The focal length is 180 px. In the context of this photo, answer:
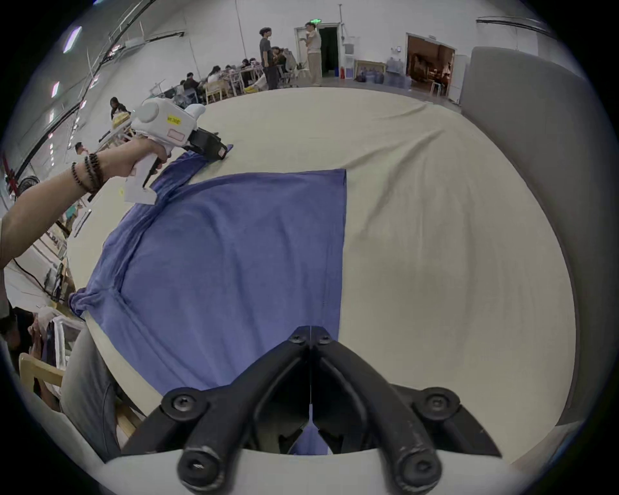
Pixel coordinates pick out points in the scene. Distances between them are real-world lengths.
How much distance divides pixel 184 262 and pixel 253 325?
0.14m

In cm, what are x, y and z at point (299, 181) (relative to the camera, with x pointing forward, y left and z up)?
(27.5, 1.5, 10.4)

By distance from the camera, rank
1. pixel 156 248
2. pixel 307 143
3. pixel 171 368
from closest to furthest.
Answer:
pixel 171 368
pixel 156 248
pixel 307 143

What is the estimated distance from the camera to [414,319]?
6.12 inches

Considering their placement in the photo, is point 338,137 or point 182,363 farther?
point 338,137

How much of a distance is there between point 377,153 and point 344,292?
0.29m

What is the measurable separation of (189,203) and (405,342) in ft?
1.25

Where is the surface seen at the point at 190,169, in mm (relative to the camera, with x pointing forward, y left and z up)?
(356, 287, 189)

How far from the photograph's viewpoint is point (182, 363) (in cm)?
14.3

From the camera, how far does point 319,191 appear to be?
26.0 centimetres

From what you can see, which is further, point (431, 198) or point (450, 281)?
point (431, 198)

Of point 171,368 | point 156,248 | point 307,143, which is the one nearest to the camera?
point 171,368

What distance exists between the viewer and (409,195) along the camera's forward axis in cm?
24.9

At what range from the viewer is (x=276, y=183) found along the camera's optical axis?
0.908 feet

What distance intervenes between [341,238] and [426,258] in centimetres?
10.8

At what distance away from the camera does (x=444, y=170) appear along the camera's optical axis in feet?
0.94

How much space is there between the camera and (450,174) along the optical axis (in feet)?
0.91

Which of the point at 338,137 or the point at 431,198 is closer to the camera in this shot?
the point at 431,198

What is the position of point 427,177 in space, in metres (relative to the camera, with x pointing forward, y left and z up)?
(0.273, -0.214, 0.127)

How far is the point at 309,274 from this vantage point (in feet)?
0.63

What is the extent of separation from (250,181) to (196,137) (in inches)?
7.73

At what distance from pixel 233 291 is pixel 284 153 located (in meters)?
0.29

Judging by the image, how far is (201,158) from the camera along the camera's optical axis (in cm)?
36.5
